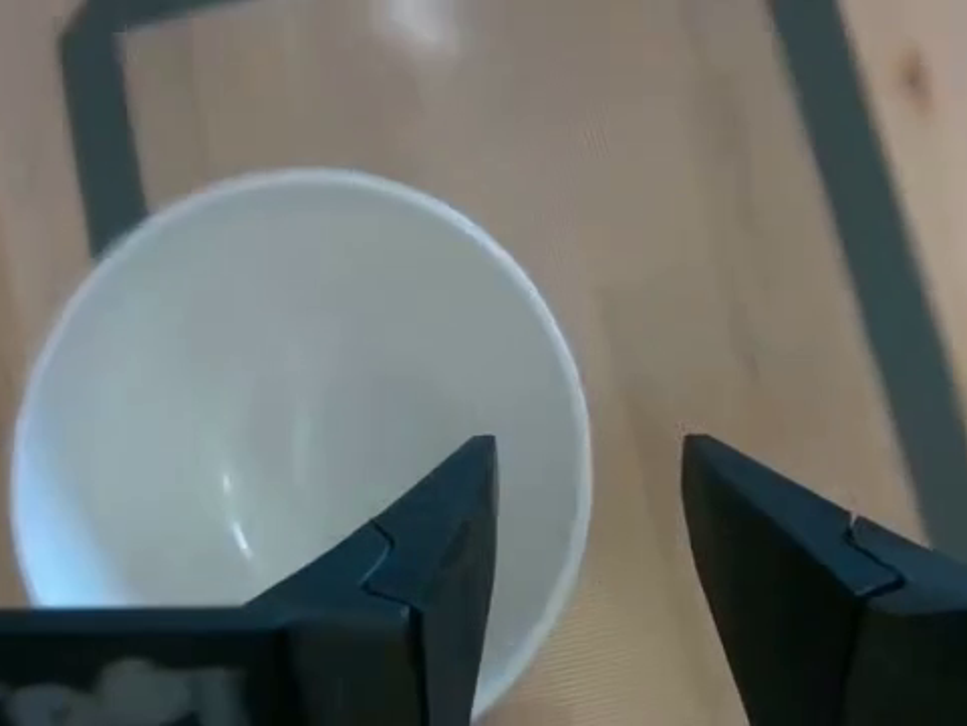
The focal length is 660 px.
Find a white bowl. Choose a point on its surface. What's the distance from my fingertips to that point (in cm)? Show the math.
Where the fingertips would meet: at (606, 470), depth ≈ 10.9 cm
White bowl: at (307, 331), depth ≈ 21.7 cm
Ahead = object depth − fingertip depth = 21.7 − 10.9 = 10.8 cm
Right of the fingertips ≈ -8.9 cm
Down from the fingertips ≈ -2.8 cm
Straight-line distance = √(ahead² + right² + down²) = √(10.8² + (-8.9)² + (-2.8)²) = 14.3 cm
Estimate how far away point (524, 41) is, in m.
0.24
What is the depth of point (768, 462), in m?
0.22
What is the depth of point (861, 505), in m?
0.22
